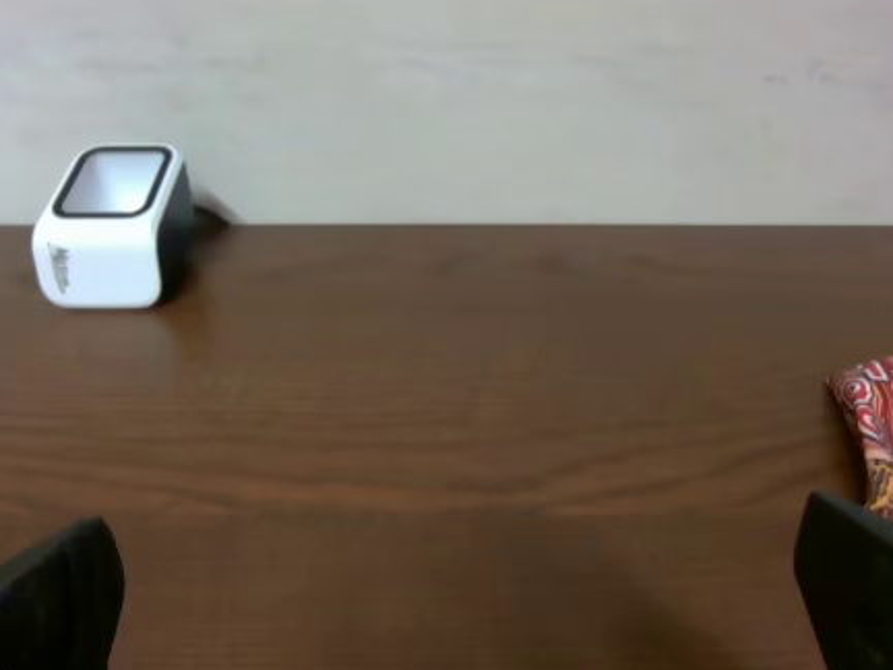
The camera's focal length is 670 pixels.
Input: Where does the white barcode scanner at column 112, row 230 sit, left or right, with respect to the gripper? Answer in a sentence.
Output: For alignment with the white barcode scanner at column 112, row 230, the direction of travel is left.
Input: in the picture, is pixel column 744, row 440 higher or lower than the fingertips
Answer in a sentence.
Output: Pixel column 744, row 440 is higher in the picture.
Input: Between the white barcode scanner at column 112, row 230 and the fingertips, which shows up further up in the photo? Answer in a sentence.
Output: In the photo, the white barcode scanner at column 112, row 230 appears further up.
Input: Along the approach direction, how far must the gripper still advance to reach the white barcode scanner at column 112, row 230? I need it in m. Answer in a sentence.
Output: Along where the gripper points, the separation between its tips and the white barcode scanner at column 112, row 230 is 0.368m.
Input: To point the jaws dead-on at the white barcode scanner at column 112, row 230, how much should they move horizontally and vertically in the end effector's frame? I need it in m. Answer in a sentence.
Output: In the gripper's frame, pointing the fingers straight at the white barcode scanner at column 112, row 230 calls for a shift of 0.227m left and 0.062m down.
